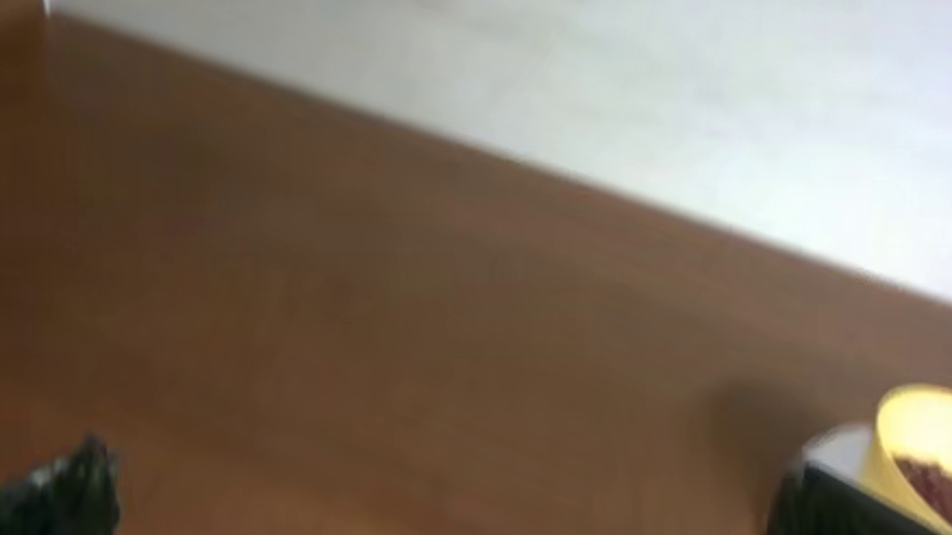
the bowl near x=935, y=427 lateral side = Right
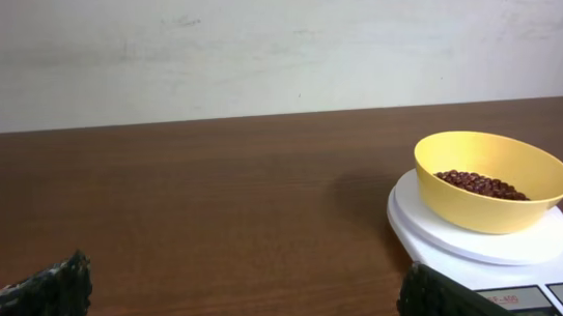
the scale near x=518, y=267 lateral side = Right
